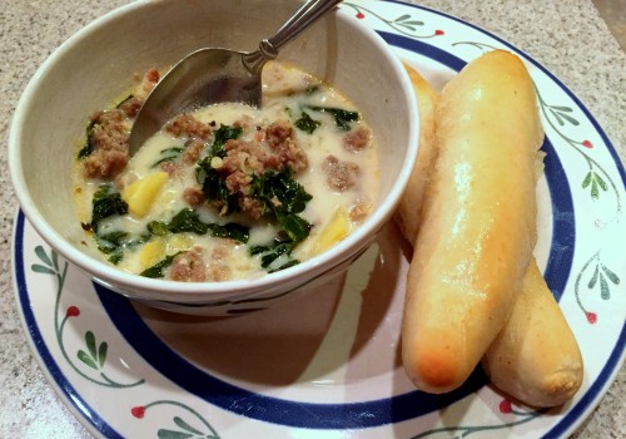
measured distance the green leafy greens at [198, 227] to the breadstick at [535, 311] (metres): 0.148
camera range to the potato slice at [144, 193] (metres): 0.427
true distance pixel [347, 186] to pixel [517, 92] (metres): 0.093
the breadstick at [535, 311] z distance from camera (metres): 0.400
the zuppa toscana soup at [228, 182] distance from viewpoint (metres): 0.421
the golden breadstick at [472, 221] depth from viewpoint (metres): 0.398
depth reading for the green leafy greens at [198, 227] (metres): 0.419
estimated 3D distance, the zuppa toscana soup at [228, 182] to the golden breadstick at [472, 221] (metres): 0.107
